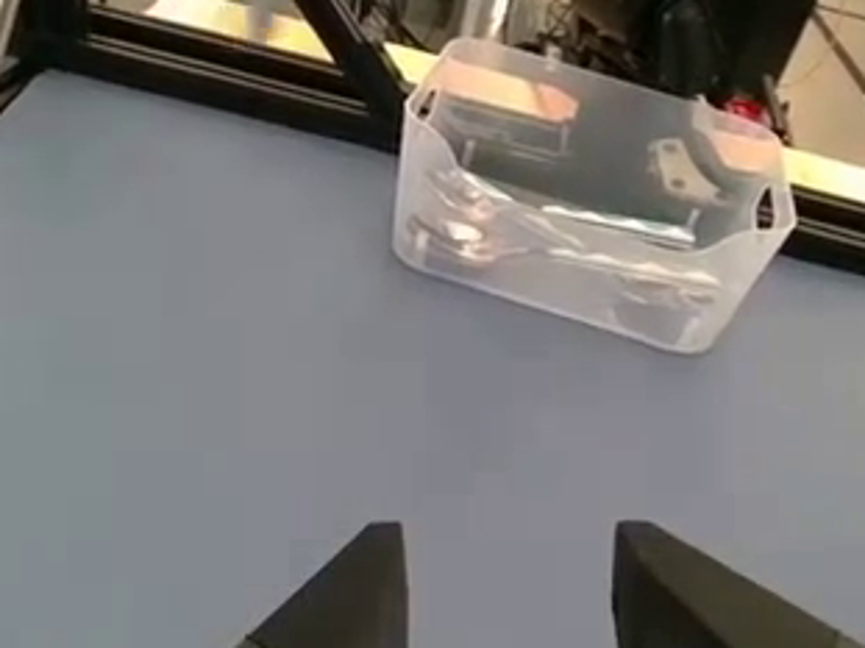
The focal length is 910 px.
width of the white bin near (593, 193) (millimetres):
186
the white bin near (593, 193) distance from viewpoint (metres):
0.542
